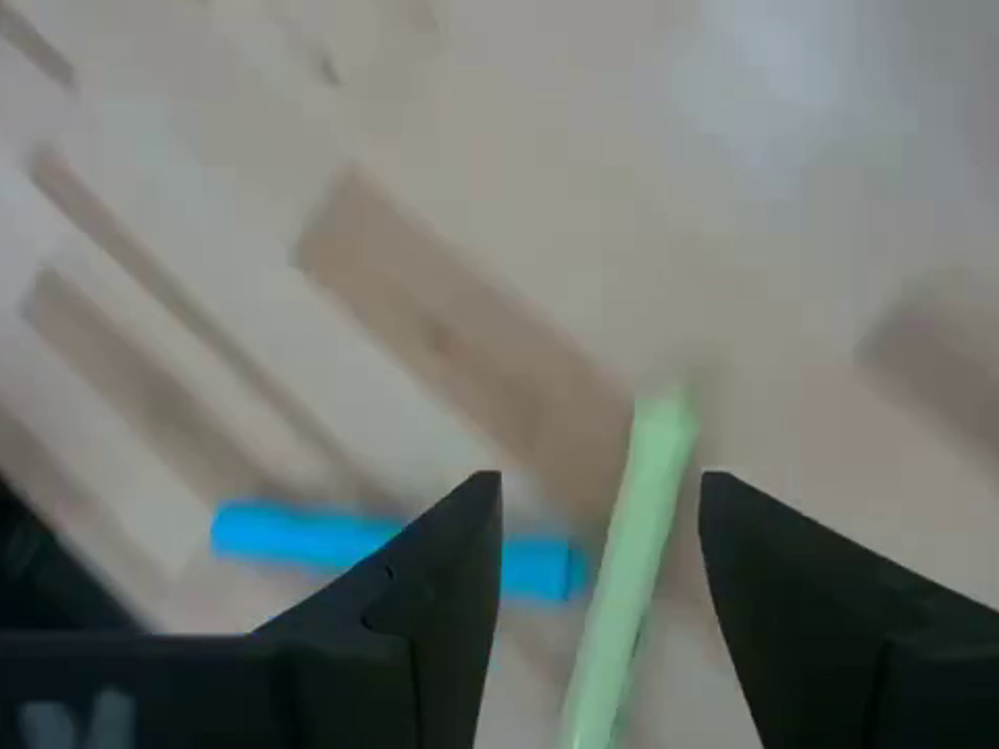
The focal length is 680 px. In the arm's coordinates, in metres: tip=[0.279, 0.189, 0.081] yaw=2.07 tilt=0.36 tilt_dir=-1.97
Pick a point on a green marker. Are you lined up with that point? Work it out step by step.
Green marker: at (662, 423)
Going straight down, the gripper lands at: (648, 418)
Error right in the picture: about 0.004 m
Error up in the picture: about -0.001 m
Picture right, in the arm's axes = (cos(yaw), sin(yaw)) = (cos(2.07), sin(2.07)) = (-0.479, 0.878)
Picture up, in the arm's axes = (-sin(yaw), cos(yaw)) = (-0.878, -0.479)
Move = error right * picture right + error up * picture up = 0.004 * (-0.479, 0.878) + (-0.001) * (-0.878, -0.479) = (-0.001, 0.004) m
Target = tip + move = (0.279, 0.189) + (-0.001, 0.004) = (0.278, 0.193) m
Distance to move = sqrt((-0.001)^2 + 0.004^2) = 0.004 m
Lined up (within 0.02 m)? 0.004 < 0.02, so yes
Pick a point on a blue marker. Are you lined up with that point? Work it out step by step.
Blue marker: at (265, 531)
Going straight down, the gripper lands at: (648, 418)
Error right in the picture: about -0.124 m
Error up in the picture: about -0.041 m
Picture right, in the arm's axes = (cos(yaw), sin(yaw)) = (cos(2.07), sin(2.07)) = (-0.479, 0.878)
Picture up, in the arm's axes = (-sin(yaw), cos(yaw)) = (-0.878, -0.479)
Move = error right * picture right + error up * picture up = -0.124 * (-0.479, 0.878) + (-0.041) * (-0.878, -0.479) = (0.095, -0.089) m
Target = tip + move = (0.279, 0.189) + (0.095, -0.089) = (0.374, 0.100) m
Distance to move = sqrt(0.095^2 + (-0.089)^2) = 0.130 m
Lined up (within 0.02 m)? 0.130 >= 0.02, so no
